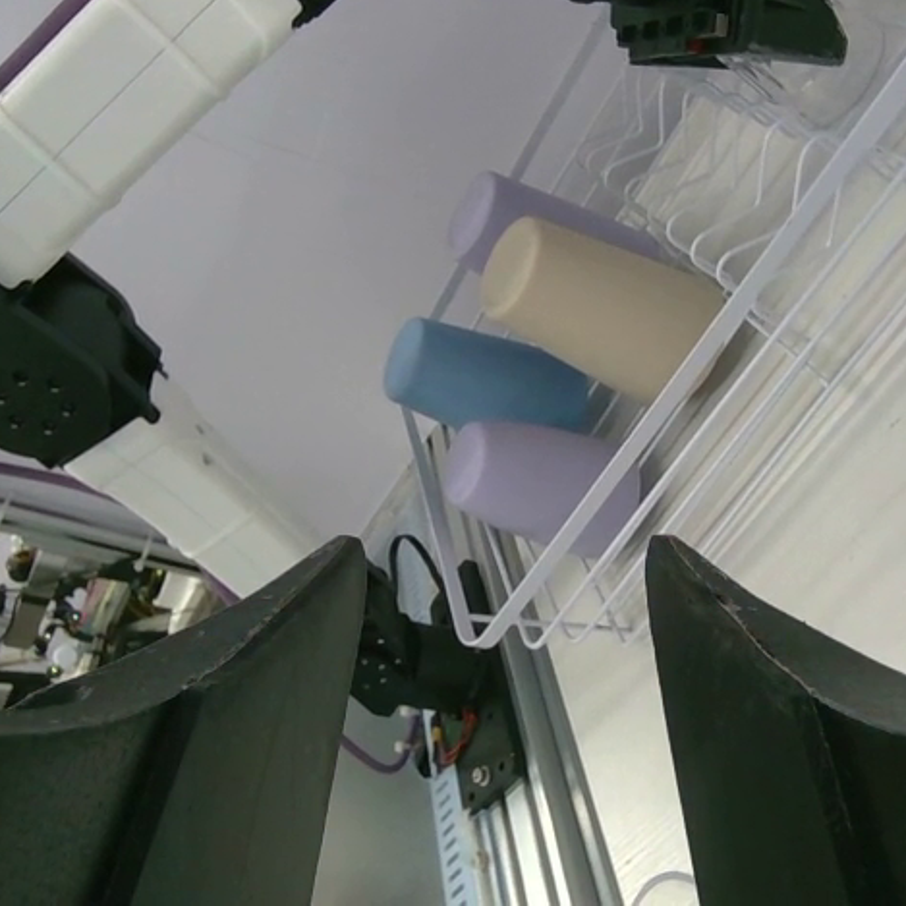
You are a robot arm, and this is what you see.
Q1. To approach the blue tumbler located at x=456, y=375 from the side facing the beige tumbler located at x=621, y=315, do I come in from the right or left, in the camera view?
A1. right

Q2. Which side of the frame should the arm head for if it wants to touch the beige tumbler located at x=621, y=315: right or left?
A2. right

